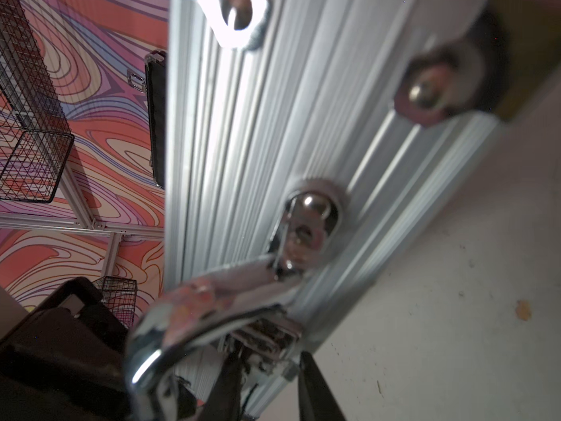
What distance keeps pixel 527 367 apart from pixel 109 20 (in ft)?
1.90

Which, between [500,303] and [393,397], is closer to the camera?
[500,303]

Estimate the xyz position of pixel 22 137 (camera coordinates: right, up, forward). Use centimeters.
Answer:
(-51.6, 13.6, 51.1)

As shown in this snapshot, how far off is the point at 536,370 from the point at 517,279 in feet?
0.11

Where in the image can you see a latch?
[261,338]

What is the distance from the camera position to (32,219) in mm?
804

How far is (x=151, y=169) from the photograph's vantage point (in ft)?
2.28

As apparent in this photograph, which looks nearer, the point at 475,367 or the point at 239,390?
the point at 239,390

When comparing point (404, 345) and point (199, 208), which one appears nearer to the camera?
point (199, 208)

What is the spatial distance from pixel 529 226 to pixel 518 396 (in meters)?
0.07

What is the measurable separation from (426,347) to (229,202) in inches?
6.21

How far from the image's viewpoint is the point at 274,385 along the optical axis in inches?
3.71

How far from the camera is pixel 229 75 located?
2.03 inches

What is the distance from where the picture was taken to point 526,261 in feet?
0.40

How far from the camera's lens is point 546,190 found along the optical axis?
0.385ft

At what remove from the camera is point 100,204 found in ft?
2.62

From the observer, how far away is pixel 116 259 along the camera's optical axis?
857 millimetres

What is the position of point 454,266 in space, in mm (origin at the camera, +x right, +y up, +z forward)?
(95, -29, 151)
